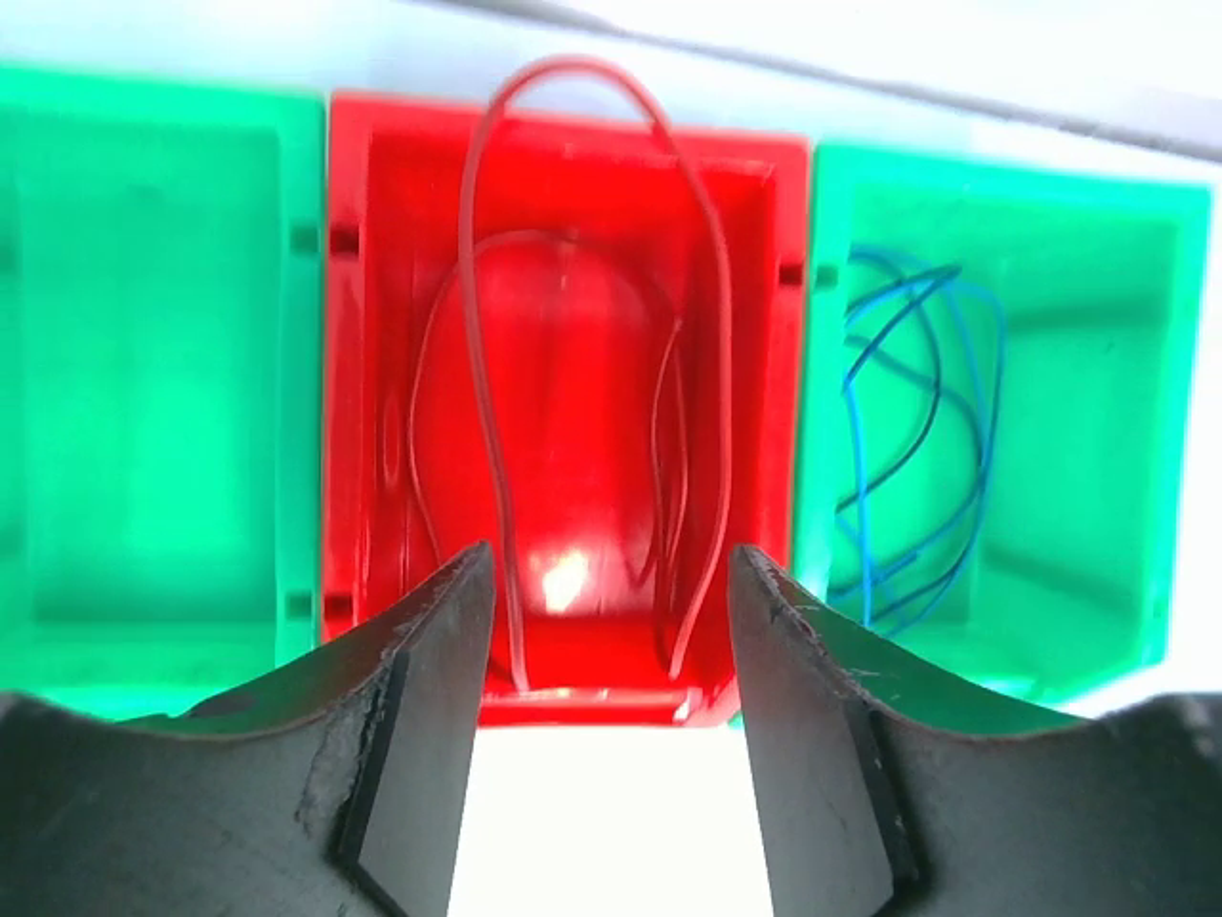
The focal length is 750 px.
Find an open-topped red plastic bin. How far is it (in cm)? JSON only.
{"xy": [575, 335], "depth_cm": 26.0}
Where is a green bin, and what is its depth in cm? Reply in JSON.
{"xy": [163, 205], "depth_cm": 23.3}
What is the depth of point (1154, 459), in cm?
21.8
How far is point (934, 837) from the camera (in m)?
0.061
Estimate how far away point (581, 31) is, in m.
0.262
